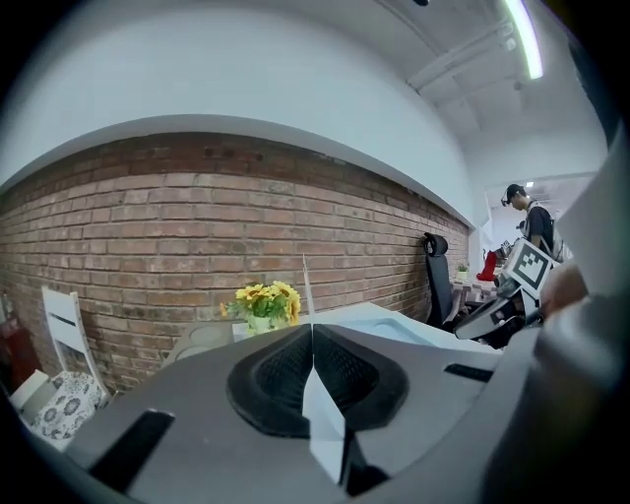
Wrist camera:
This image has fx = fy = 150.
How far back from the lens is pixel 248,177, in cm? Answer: Approx. 47.5 centimetres
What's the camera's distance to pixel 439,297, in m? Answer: Approx. 0.720 metres
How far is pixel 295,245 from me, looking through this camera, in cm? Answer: Approx. 55.6 centimetres
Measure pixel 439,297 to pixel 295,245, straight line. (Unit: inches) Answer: Approx. 35.8 inches
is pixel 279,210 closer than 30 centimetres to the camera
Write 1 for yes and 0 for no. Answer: 0
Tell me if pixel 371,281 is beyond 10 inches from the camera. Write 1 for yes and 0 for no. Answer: 1
